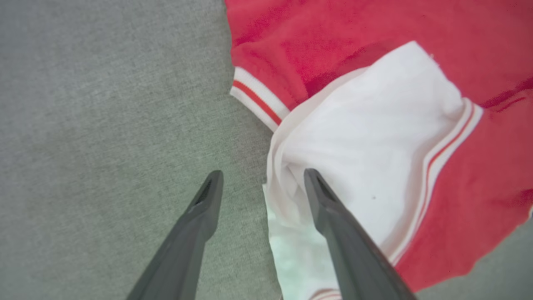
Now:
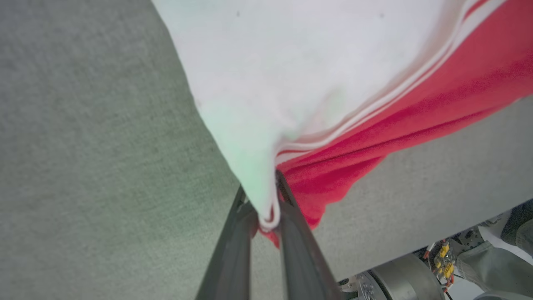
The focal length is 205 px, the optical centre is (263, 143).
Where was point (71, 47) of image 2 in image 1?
[116, 244]
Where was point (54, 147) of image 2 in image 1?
out of view
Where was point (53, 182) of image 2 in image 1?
out of view
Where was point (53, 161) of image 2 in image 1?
out of view
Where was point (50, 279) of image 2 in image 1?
out of view
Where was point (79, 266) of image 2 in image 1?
out of view
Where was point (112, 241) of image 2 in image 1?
out of view
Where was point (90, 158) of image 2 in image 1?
out of view
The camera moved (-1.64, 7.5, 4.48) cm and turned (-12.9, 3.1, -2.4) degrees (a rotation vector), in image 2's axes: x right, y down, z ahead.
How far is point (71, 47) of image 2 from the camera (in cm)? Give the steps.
Same point in image 1: (116, 244)
Lens distortion: too large to triangulate
Depth by eye ≈ 8.9 cm
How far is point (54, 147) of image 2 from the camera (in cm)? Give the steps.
Same point in image 1: out of view, so can't triangulate
Depth by eye ≈ 10.1 cm
